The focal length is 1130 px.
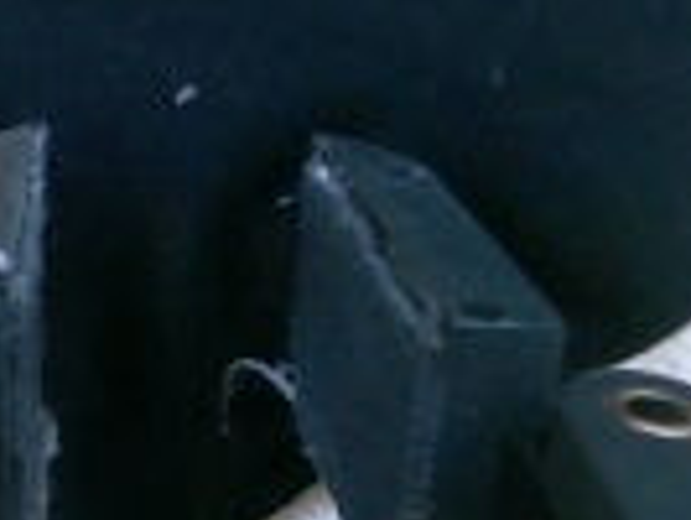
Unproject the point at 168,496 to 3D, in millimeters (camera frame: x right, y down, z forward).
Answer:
(-16, 21, 103)

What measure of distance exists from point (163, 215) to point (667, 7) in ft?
0.230

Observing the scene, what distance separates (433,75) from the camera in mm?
128

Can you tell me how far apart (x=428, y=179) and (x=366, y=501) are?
0.087ft

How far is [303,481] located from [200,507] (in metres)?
0.028

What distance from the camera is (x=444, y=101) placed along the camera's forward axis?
124 millimetres

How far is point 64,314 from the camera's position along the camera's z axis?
0.103 metres

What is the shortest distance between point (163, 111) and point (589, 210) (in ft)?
0.142

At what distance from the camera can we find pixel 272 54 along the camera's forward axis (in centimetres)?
12.7

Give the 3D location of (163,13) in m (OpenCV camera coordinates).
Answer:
(-0.022, -0.029, 0.132)

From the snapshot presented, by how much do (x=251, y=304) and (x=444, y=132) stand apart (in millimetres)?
27

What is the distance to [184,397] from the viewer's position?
0.338 feet

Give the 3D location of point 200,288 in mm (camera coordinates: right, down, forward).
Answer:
(-14, 3, 106)

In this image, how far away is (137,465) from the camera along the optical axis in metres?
0.102

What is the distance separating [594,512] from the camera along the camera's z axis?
0.069 meters

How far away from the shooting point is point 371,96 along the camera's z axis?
12.3 centimetres

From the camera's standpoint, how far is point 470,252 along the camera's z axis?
0.083 metres
